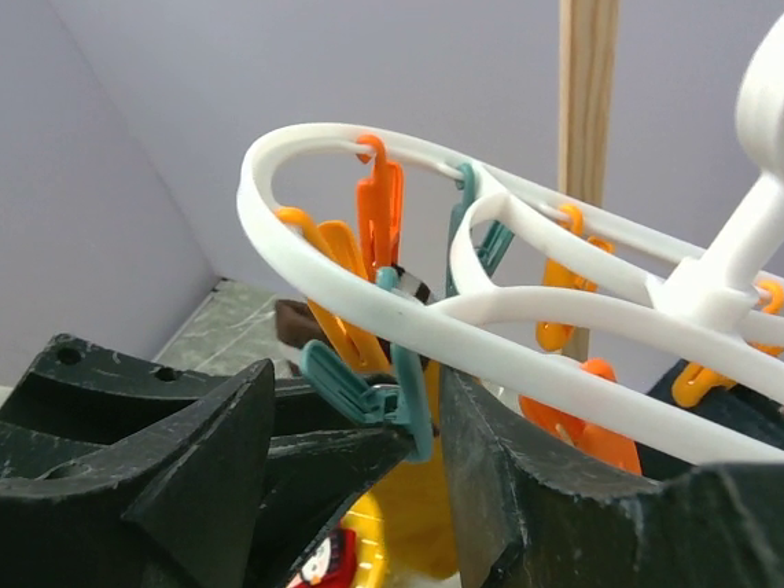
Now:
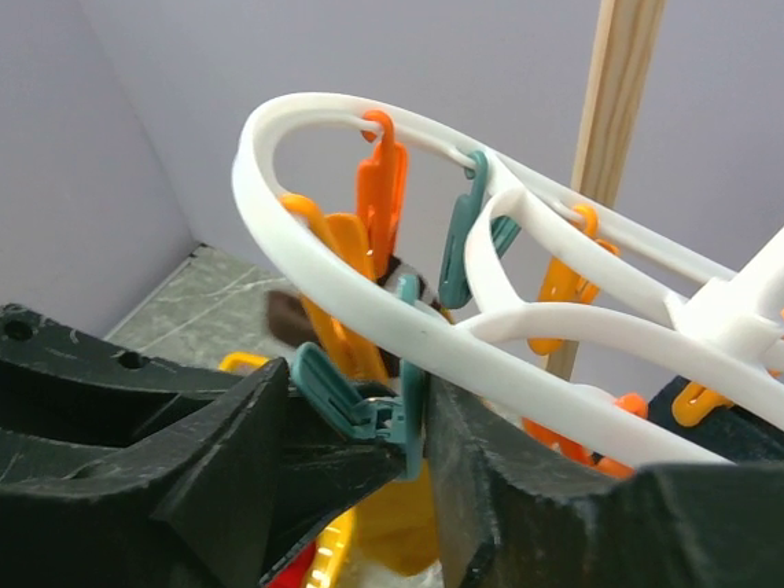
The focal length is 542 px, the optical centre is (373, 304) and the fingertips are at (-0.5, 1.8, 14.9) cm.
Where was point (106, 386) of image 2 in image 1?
[146, 398]
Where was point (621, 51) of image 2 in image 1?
[584, 54]
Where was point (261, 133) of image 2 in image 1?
[260, 161]
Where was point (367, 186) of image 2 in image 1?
[365, 203]
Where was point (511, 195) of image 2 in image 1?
[495, 199]
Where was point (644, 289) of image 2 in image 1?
[625, 274]
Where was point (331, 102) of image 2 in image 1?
[326, 130]
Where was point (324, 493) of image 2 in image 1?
[342, 477]
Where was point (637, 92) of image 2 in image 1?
[606, 91]
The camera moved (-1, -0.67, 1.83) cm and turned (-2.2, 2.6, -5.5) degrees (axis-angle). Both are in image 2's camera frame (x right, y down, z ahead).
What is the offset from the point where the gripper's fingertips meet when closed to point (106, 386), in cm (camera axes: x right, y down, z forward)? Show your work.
In image 1: (146, 398)
Lens distortion: small
Without the rotation = (146, 398) rotated by (2.2, -2.6, 5.5) degrees = (111, 355)
Shift in y = 355 - 386 = -31 px
Pixels from centre = 355 - 304 = 51 px
Depth = (focal length · move down - pixels from centre · move ahead) / shift = (542 · (-0.67) - 51 · 1.83) / (-31) = (-363.14 - 93.33) / (-31) = -456.47 / (-31) = 14.7 cm
Right of the camera = (x - centre x) · depth / focal length = (106 - 373) · 14.7 / 542 = -7.2 cm
Down from the camera = (y - centre y) · depth / focal length = (386 - 304) · 14.7 / 542 = 2.2 cm
Offset = (right, down, depth) - fingertips = (-7.2, 2.2, 14.7) - (-0.5, 1.8, 14.9) = (-6.7, 0.4, -0.2) cm
Would the fingertips close on that exact spot? no
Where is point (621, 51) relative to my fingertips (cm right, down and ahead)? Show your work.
In image 1: (584, 54)
Lens distortion: small
Without the rotation = (584, 54) rotated by (2.2, -2.6, 5.5) degrees = (583, 53)
Shift in x = 583 - 621 = -38 px
Pixels from centre = 583 - 373 = 210 px
Depth = (focal length · move right - pixels from centre · move ahead) / shift = (542 · (-1) - 210 · 1.83) / (-38) = (-542 - 384.3) / (-38) = -926.3 / (-38) = 24.4 cm
Right of the camera ≈ 11.3 cm
Down from the camera ≈ -11.6 cm
Offset = (right, down, depth) - fingertips = (11.3, -11.6, 24.4) - (-0.5, 1.8, 14.9) = (11.8, -13.4, 9.5) cm
Would the fingertips close on that exact spot? no
